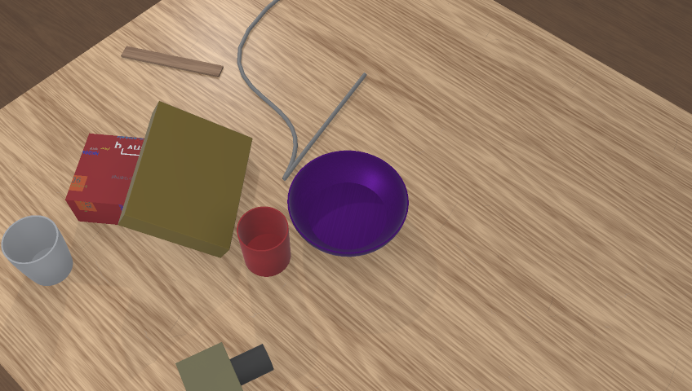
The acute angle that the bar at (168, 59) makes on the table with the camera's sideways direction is 14°.
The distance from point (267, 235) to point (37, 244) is 23.1 cm.
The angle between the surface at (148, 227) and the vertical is 0°.
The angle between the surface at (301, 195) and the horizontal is 52°.
